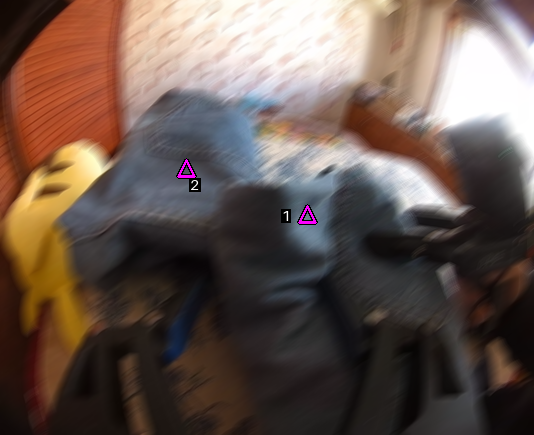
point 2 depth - 5.8 inches
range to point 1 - 3.9 inches
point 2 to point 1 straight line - 4.0 inches
